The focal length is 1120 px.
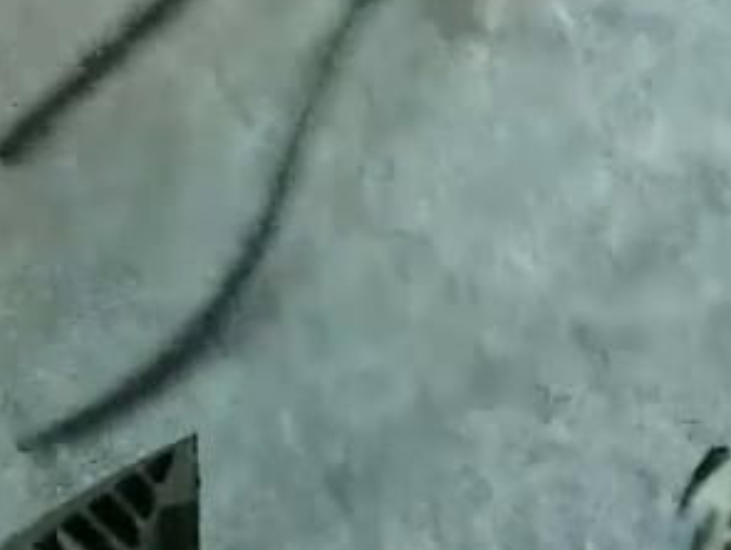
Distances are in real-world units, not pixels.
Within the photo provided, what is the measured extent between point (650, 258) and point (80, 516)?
0.390 feet

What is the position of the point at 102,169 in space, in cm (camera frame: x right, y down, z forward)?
(-5.7, -2.3, 24.0)

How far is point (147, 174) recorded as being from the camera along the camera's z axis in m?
0.235

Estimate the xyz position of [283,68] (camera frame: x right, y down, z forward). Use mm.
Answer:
(-17, -43, 236)

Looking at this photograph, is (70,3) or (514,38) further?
(70,3)

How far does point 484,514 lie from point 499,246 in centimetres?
4.8

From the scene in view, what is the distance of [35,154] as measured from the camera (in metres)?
0.247

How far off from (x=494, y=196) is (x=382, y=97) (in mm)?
33

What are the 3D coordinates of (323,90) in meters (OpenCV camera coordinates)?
(-0.009, -0.038, 0.231)

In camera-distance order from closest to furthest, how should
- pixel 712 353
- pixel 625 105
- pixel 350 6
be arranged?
pixel 712 353
pixel 625 105
pixel 350 6

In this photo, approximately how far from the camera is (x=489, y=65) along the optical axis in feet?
0.727

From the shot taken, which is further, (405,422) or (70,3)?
(70,3)

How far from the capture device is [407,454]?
0.641ft

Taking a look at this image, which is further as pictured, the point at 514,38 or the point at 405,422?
the point at 514,38

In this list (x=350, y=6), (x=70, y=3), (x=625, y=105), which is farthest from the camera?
(x=70, y=3)

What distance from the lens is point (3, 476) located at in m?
0.217

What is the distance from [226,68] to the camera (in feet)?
0.788

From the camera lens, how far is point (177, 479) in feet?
0.399

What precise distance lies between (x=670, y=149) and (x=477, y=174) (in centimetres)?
3.4

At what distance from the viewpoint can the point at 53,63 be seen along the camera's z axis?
256 millimetres

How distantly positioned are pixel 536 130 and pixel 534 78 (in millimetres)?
11

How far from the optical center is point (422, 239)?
211 mm

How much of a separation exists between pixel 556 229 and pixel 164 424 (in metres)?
0.081
